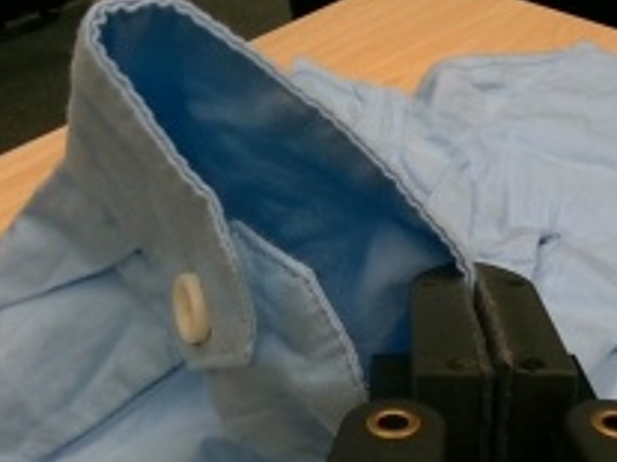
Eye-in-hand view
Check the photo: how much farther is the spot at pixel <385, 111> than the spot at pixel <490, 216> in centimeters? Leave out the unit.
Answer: 6.4
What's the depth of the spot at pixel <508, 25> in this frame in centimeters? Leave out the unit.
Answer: 49.4
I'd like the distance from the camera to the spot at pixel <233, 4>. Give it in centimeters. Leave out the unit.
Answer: 236.8
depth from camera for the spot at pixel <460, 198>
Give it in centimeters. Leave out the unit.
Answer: 31.7
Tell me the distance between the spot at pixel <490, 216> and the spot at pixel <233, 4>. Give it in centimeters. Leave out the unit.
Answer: 222.6
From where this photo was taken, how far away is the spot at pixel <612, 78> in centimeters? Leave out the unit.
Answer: 40.2
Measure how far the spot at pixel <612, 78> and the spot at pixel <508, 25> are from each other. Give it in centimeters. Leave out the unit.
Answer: 11.7
